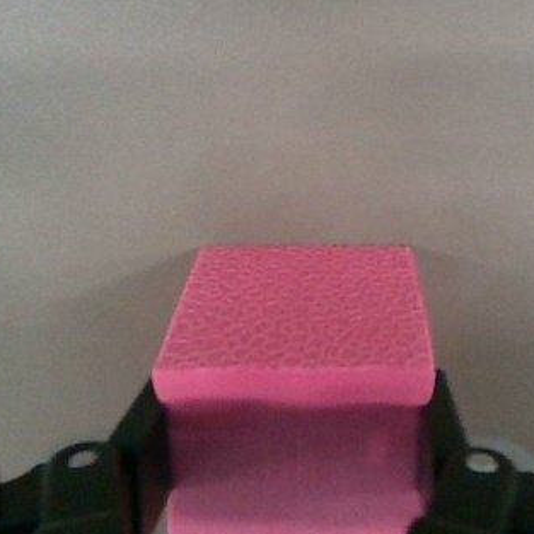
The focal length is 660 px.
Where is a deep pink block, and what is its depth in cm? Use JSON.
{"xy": [296, 364], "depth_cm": 12.9}
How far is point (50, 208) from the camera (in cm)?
17.7
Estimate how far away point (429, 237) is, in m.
0.183
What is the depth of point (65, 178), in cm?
17.5
